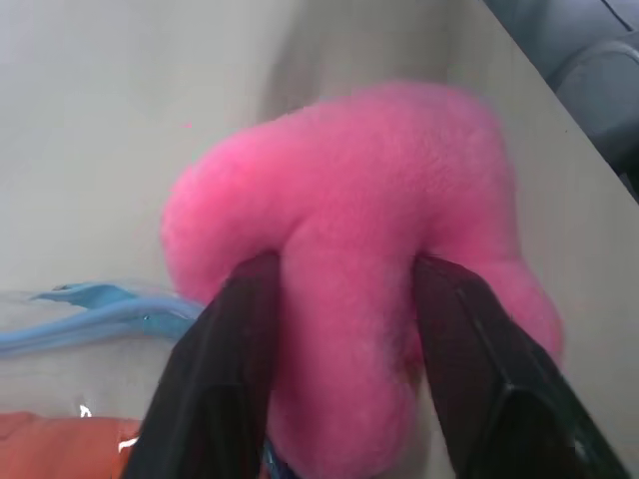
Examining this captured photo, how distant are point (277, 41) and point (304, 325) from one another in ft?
0.49

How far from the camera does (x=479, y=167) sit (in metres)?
0.10

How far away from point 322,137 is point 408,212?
2.6 centimetres

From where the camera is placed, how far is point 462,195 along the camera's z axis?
94 mm

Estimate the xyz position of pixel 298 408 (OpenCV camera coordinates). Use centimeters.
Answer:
(-0.5, 3.7, 8.6)

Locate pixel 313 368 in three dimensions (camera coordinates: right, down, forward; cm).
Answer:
(-0.1, 2.7, 8.4)

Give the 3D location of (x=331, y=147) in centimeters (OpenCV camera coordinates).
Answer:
(0.3, -2.1, 8.8)

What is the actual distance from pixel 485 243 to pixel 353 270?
3.6 centimetres

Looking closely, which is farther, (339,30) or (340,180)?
(339,30)

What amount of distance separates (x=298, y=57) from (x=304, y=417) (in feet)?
0.50

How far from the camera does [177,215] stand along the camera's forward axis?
0.09 m

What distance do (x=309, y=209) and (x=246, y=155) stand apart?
0.062ft

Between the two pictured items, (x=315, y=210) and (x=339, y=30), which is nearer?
(x=315, y=210)

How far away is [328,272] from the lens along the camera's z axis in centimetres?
8.6

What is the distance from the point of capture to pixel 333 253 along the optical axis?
0.09m

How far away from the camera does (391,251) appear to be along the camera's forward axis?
8.8cm

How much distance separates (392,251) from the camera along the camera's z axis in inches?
3.48

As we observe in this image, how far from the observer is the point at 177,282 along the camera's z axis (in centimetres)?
9.9

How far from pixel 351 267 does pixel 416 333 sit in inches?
0.90

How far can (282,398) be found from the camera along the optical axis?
88 mm
